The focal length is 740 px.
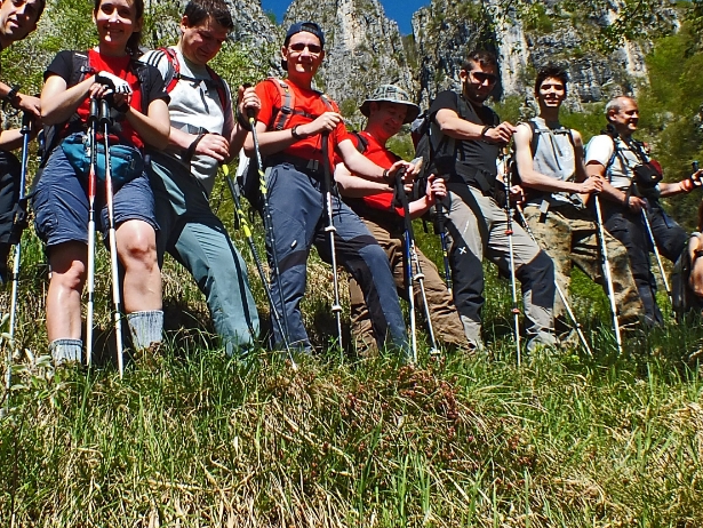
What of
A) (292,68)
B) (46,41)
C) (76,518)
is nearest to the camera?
(76,518)

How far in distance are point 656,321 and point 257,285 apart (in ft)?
12.4

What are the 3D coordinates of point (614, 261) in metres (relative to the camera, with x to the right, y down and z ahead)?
(2.57, -0.08, 7.89)

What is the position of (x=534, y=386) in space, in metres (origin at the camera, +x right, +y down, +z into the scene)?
(1.10, 0.73, 4.93)

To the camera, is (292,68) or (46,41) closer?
(292,68)

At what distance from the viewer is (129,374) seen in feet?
12.4

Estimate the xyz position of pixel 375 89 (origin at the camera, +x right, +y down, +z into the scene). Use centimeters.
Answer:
(21, -166, 695)

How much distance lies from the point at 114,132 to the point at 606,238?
17.2 feet

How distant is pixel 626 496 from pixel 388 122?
155 inches

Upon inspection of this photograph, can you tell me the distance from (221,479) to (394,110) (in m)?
4.33

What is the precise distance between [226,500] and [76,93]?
2484 millimetres

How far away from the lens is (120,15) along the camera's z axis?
14.4 ft

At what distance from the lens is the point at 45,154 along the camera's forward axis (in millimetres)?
4455

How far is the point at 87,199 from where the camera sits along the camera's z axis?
13.6 feet

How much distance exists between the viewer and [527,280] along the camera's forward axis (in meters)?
7.05

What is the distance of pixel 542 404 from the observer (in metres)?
4.57

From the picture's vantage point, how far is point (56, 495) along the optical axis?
2841 mm

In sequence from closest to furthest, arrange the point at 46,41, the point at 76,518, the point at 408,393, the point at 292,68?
the point at 76,518 < the point at 408,393 < the point at 292,68 < the point at 46,41

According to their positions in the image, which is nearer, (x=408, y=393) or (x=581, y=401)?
(x=408, y=393)

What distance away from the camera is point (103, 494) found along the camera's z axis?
293 cm

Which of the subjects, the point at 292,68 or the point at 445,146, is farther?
the point at 445,146

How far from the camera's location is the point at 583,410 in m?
4.64

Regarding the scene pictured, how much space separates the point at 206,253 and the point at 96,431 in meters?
1.61
